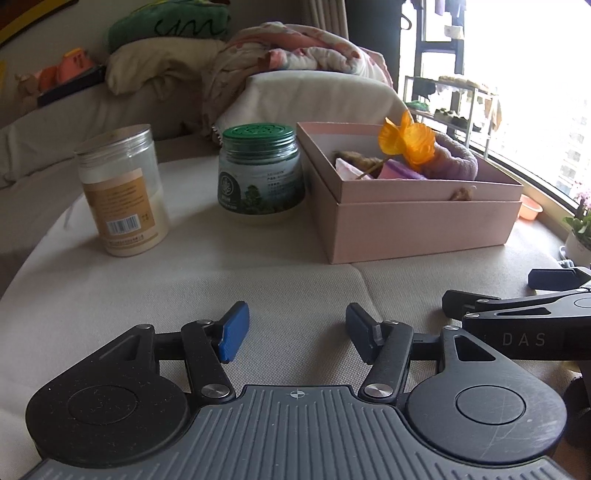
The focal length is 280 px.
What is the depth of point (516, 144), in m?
1.672
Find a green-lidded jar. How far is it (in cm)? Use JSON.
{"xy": [258, 170], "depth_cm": 21.7}
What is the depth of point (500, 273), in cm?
19.5
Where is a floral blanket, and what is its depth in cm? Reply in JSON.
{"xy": [295, 55], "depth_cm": 49.0}
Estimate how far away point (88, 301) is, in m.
0.165
